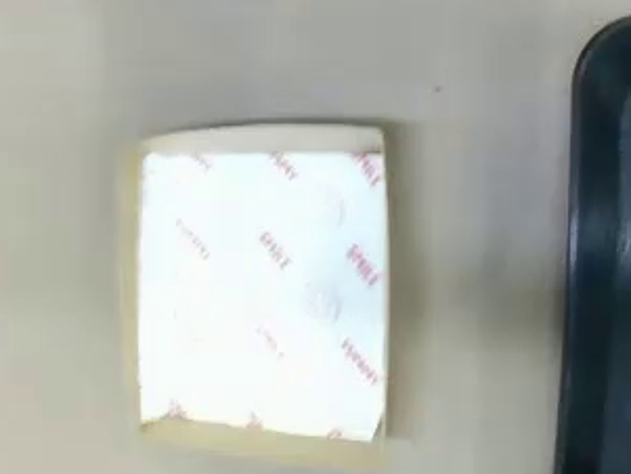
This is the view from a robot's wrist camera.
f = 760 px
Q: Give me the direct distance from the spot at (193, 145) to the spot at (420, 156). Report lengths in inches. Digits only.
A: 4.4
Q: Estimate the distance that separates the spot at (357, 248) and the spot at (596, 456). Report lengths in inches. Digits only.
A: 5.5
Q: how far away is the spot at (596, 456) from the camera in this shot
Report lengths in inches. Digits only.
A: 11.9
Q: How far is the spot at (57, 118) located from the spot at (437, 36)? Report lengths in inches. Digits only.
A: 8.4
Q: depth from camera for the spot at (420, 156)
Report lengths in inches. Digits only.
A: 13.0
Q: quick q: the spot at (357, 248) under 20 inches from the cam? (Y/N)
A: Y
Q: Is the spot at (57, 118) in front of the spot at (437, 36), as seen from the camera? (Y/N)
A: N
